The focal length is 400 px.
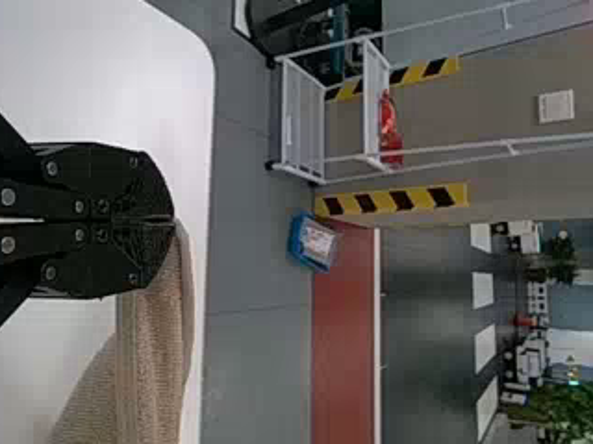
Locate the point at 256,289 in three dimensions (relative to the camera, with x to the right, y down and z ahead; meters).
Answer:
(-0.172, 0.297, 1.770)

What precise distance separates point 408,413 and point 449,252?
7.086 ft

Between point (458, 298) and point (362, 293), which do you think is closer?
point (362, 293)

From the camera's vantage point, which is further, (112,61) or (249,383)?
(249,383)

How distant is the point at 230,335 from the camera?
162.3 centimetres

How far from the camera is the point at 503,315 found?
8.20 m

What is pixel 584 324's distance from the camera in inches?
456.43

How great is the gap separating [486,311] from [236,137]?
627.8 cm

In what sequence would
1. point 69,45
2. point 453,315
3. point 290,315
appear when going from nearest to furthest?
point 69,45
point 290,315
point 453,315

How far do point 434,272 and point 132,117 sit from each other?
4210 mm

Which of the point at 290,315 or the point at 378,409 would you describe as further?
the point at 378,409

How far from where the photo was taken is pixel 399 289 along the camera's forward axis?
3315mm

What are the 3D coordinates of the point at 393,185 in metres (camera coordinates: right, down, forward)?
(0.474, -0.175, 1.935)

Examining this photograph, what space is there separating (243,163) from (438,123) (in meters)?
0.93

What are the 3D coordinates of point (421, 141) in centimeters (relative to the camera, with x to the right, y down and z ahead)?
(60.0, -38.5, 189.8)

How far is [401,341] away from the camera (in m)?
3.29

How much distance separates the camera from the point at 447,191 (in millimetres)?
1799

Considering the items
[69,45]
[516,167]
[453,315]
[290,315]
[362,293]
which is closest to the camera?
[69,45]

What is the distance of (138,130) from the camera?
0.39 metres

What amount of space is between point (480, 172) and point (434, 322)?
9.071 ft

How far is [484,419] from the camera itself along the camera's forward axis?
6008 mm

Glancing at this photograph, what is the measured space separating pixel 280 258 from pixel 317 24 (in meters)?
1.40

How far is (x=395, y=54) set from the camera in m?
2.02
